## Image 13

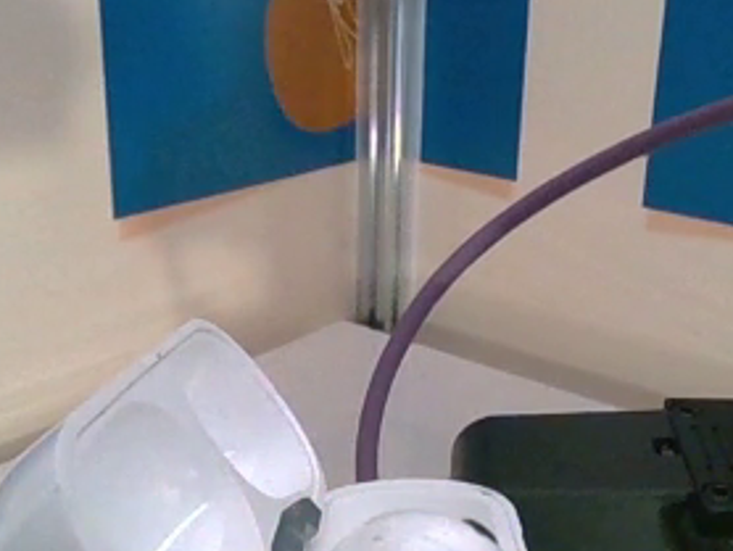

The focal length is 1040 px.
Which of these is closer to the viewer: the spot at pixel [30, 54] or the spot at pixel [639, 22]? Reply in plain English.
The nearer one is the spot at pixel [30, 54].

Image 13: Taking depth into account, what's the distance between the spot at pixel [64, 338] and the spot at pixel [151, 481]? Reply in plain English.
Roughly 66.2 centimetres.

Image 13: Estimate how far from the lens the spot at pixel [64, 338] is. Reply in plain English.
Its depth is about 70.2 centimetres.

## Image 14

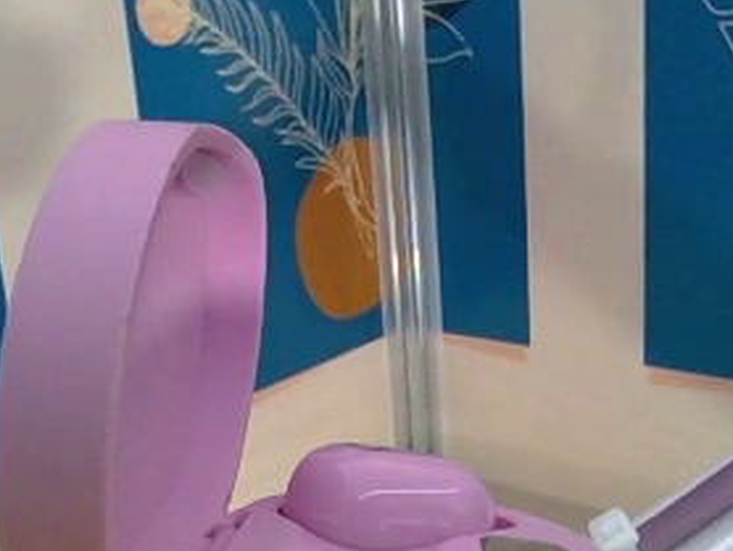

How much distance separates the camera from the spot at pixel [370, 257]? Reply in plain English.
Close to 96.7 centimetres.

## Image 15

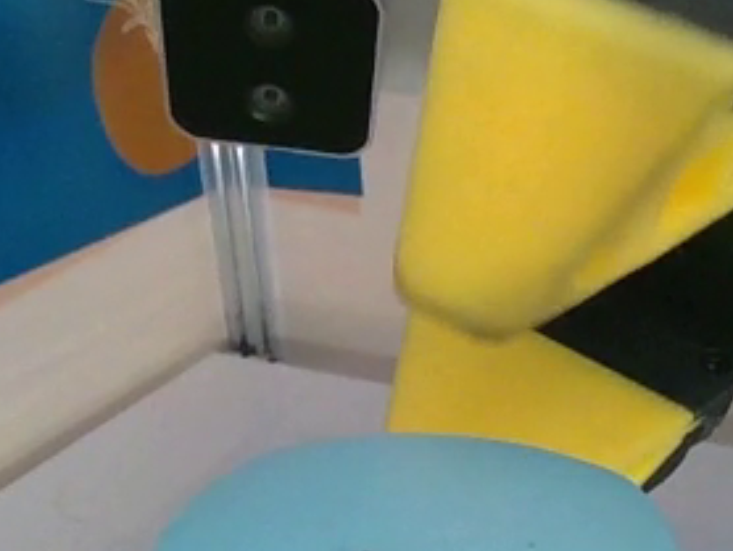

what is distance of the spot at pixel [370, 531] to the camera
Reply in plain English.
Depth: 7.6 centimetres.

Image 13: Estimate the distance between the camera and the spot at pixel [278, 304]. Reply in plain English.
It's roughly 85.8 centimetres from the lens.

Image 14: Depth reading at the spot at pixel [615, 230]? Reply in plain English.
Estimated at 85.1 centimetres.

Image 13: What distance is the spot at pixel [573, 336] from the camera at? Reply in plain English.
That's 83.6 centimetres.

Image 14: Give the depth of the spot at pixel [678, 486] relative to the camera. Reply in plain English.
Roughly 86.1 centimetres from the viewpoint.

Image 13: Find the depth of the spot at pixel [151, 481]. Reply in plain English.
Roughly 6.8 centimetres from the viewpoint.

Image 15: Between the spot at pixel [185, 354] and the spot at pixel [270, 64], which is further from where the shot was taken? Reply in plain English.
My answer is the spot at pixel [185, 354].

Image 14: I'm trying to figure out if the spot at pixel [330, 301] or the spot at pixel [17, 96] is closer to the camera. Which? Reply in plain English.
The spot at pixel [17, 96], by the look of it.

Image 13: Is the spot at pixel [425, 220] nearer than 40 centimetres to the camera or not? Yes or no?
No.

